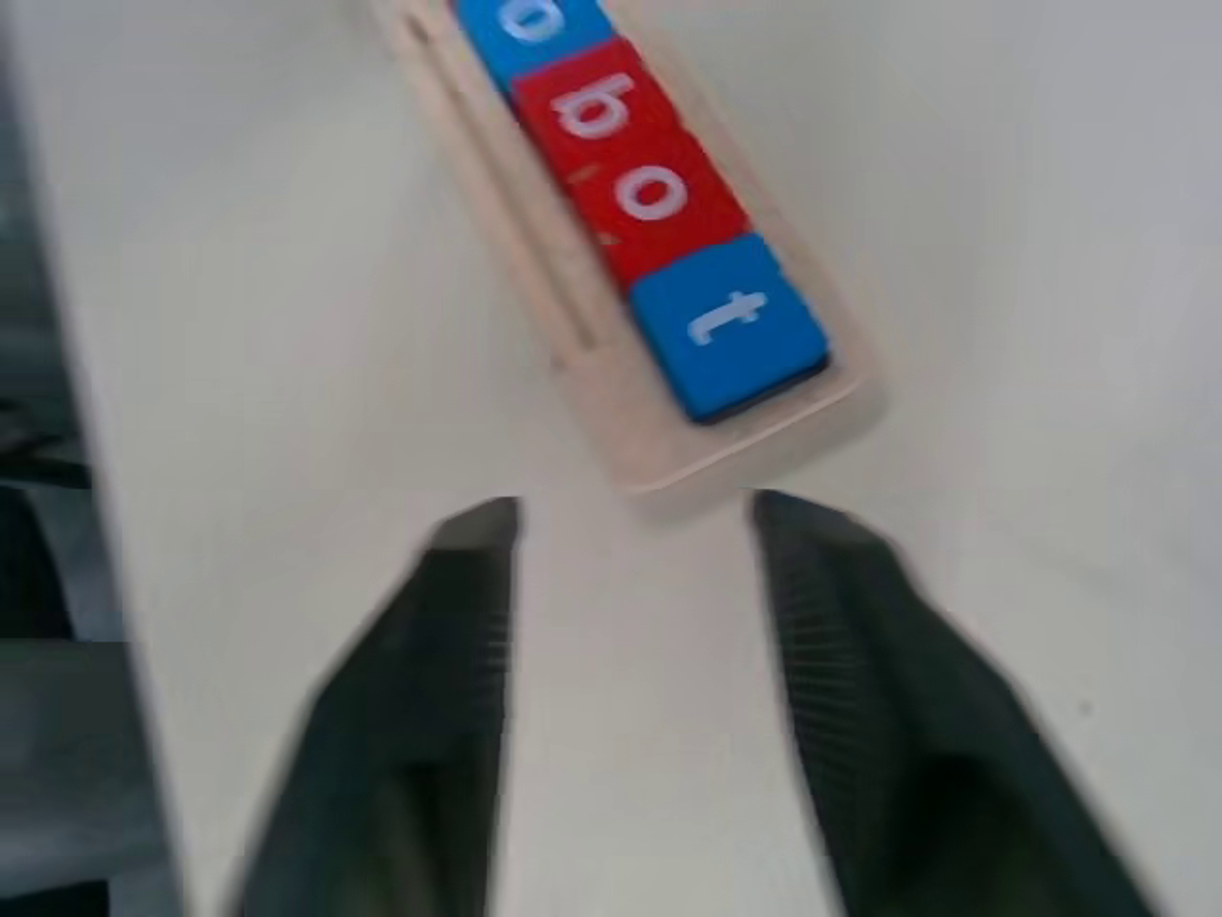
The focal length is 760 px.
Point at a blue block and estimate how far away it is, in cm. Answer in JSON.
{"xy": [732, 333], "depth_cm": 15.1}
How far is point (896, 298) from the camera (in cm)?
15.9
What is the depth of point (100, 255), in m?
0.200
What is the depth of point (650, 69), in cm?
17.8
